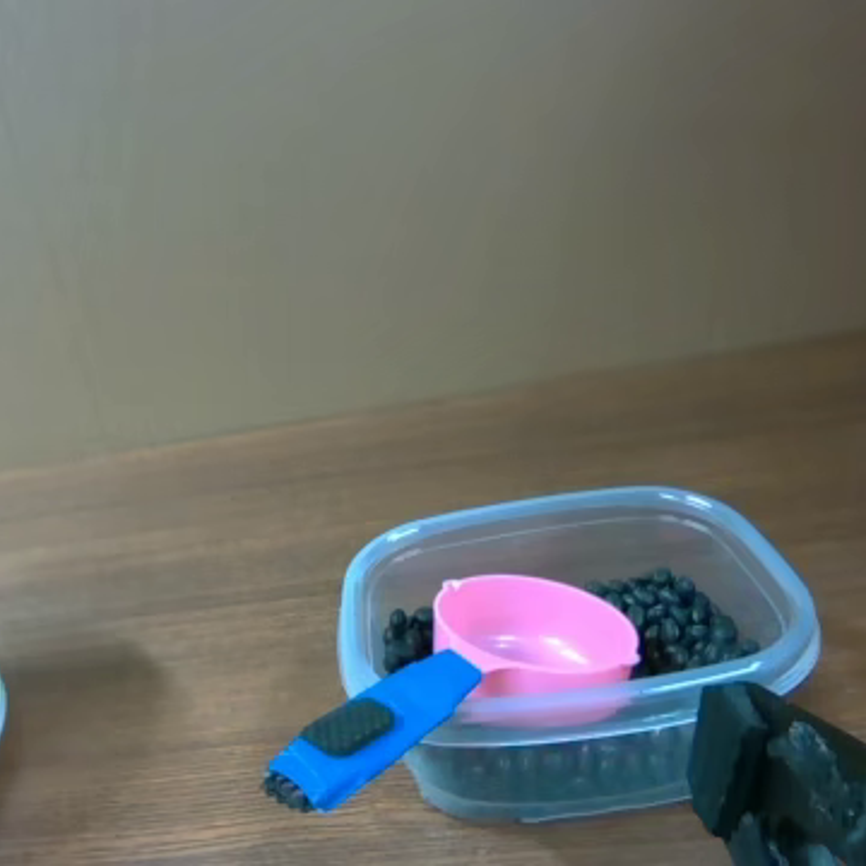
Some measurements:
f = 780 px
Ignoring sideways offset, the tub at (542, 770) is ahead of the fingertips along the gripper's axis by 114 millimeters.
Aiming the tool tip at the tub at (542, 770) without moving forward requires 66 millimeters to the right and 135 millimeters down.
